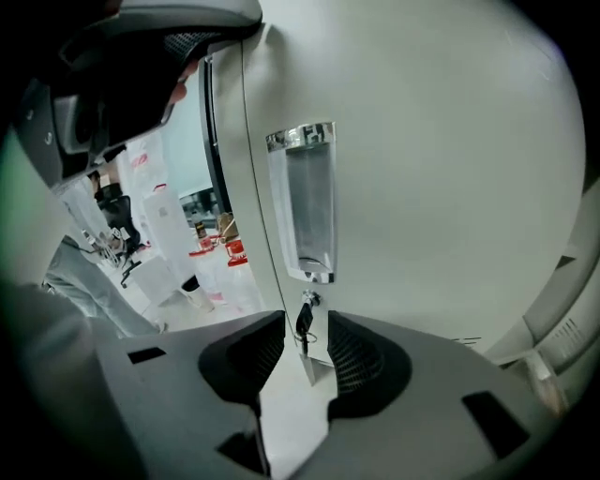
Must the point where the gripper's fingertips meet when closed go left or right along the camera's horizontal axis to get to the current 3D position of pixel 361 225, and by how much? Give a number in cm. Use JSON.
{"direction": "right", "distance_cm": 4.5}

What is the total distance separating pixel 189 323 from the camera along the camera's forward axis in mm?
765

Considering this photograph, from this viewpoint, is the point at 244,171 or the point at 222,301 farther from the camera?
the point at 222,301

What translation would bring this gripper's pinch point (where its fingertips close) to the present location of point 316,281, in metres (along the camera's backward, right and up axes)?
(-0.017, 0.020, 0.017)

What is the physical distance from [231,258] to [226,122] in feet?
2.004

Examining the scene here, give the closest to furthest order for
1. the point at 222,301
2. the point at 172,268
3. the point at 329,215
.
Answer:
the point at 329,215 → the point at 222,301 → the point at 172,268

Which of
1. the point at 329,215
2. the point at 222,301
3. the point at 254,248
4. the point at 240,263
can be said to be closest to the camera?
the point at 329,215

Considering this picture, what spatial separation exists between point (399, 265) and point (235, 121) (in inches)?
6.33

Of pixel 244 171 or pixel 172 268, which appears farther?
pixel 172 268

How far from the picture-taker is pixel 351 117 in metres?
0.060

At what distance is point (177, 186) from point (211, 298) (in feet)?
4.869

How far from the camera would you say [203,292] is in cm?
80.4

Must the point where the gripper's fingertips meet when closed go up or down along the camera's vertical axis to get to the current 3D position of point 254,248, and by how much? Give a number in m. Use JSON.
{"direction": "up", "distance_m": 0.046}

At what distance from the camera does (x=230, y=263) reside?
53.0 centimetres

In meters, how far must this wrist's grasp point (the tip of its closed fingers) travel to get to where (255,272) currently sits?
0.067

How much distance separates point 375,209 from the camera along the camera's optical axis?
0.261ft

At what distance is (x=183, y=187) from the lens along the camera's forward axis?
1291 mm

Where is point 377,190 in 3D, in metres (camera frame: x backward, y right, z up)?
(-0.074, 0.044, 0.030)

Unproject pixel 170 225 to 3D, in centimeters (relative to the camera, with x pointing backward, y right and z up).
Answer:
(-81.0, -95.9, 11.8)

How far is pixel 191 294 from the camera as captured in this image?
788mm

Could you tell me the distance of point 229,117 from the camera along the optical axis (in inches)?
3.18

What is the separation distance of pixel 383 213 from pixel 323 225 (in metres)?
0.040

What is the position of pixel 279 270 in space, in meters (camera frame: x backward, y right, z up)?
(-0.136, -0.022, -0.028)

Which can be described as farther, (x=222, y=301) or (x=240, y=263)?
(x=222, y=301)

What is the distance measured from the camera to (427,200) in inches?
2.54

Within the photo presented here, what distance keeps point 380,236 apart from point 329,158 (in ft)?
0.190
